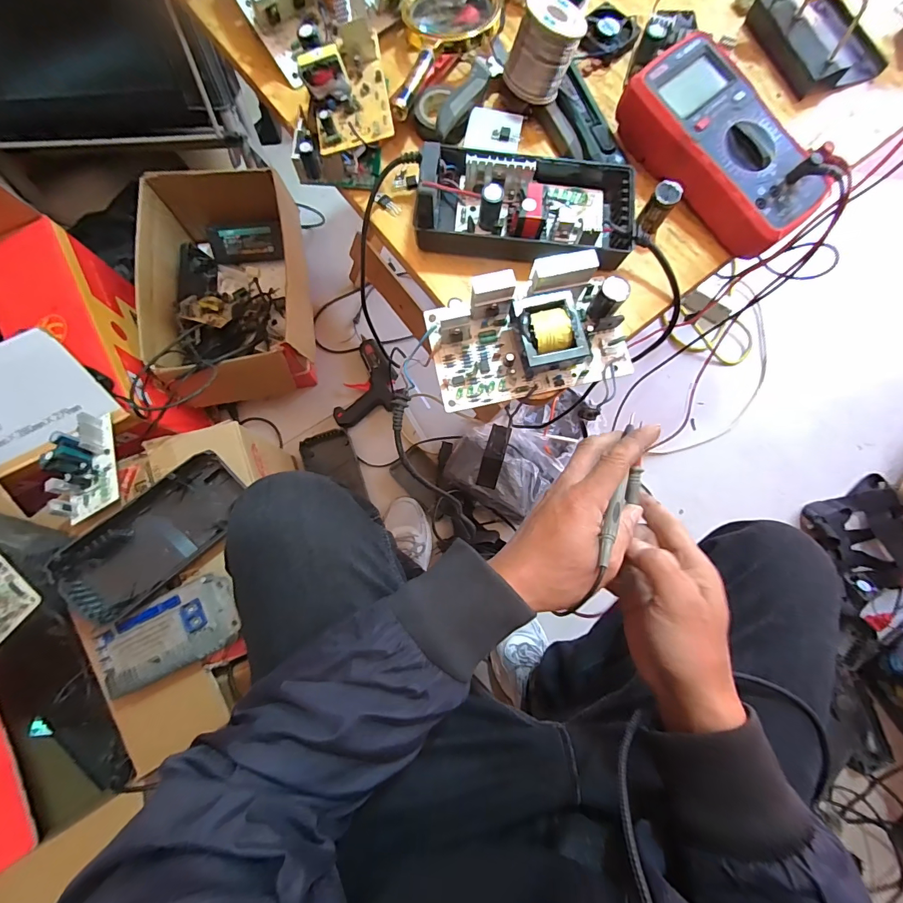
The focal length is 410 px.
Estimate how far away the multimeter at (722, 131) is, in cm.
35.2
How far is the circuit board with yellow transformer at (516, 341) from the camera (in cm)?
32.0
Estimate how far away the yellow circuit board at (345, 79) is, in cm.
33.8
